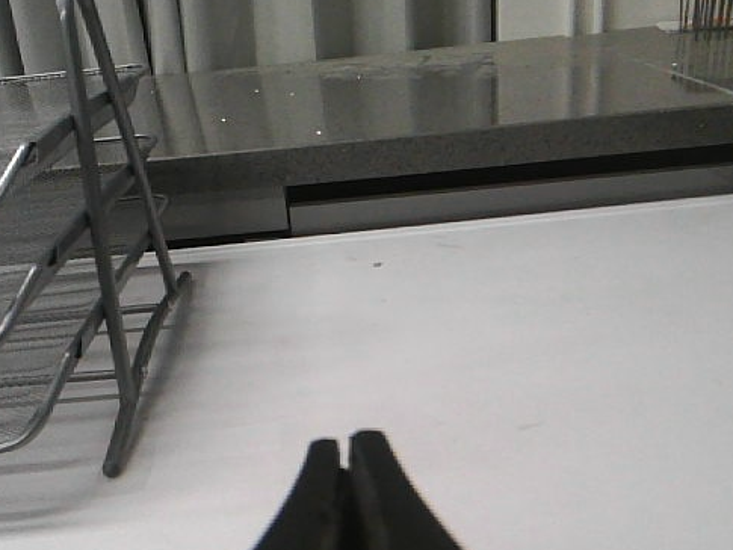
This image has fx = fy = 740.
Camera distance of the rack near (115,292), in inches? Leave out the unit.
18.0
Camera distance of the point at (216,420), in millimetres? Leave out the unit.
470
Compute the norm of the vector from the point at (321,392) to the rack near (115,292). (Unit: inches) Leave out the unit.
5.8
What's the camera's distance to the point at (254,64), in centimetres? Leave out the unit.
132.3
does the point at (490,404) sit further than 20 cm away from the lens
Yes.
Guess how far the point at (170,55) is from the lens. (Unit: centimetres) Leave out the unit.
126.5
